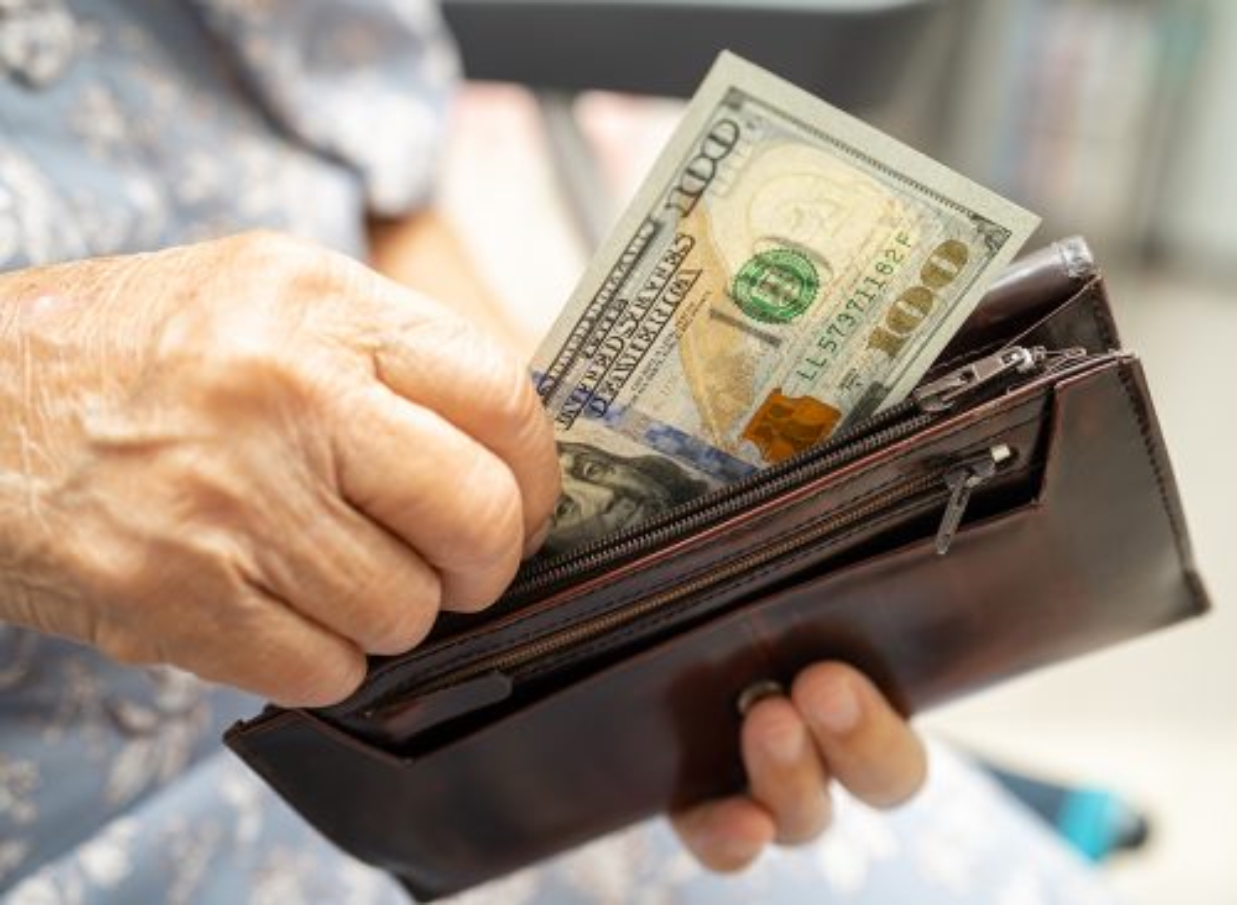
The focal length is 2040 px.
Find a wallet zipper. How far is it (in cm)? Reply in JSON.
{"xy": [738, 500], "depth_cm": 38.0}
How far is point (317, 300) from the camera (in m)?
0.350
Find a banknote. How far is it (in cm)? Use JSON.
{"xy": [758, 297], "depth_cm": 38.2}
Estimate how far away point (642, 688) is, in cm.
41.8
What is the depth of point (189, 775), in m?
0.476
